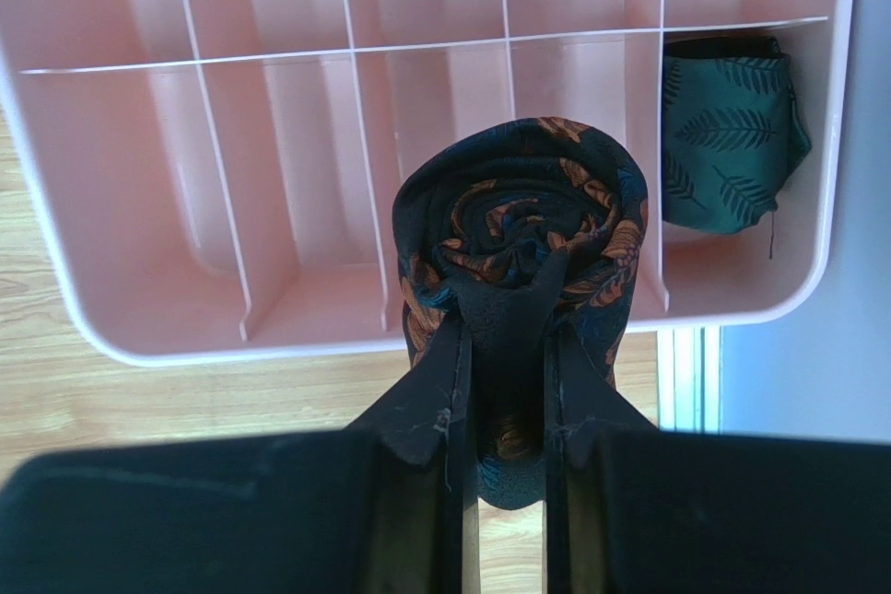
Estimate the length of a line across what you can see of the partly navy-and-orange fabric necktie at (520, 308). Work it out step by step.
Physical span ~ 9.1 cm
Opposite edges: (520, 120), (520, 506)
Span in the image = 506 - 120 = 386 px
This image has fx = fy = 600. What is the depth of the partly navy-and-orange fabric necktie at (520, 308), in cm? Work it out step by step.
Depth = focal length * physical span / span in the image = 600 * 9.1 / 386 = 14.1 cm
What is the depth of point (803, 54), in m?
0.235
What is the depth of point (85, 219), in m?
0.241
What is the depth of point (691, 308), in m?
0.257
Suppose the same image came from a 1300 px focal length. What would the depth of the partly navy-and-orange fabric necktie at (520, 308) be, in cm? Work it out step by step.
Depth = focal length * physical span / span in the image = 1300 * 9.1 / 386 = 30.6 cm
